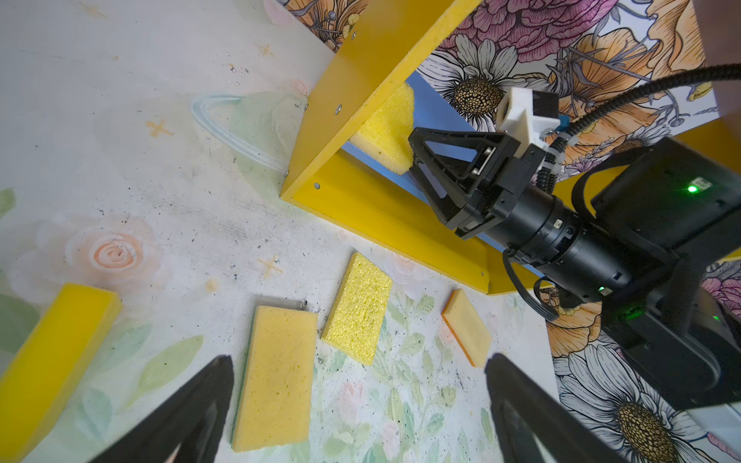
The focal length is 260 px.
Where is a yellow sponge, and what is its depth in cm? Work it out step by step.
Pixel: (351, 332)
Endpoints: (345, 352), (378, 267)
Apparent size = √((378 − 345)² + (352 − 267)²) = 91 px
Physical size ≈ 11.9 cm
Distance from the camera = focal length × physical size ÷ apparent size = 260 × 11.9 ÷ 91 = 34.0 cm
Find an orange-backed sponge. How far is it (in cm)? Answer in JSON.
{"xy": [461, 317], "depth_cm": 47.8}
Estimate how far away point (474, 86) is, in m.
0.566
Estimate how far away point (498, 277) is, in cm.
58.5
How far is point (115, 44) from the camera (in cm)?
28.3
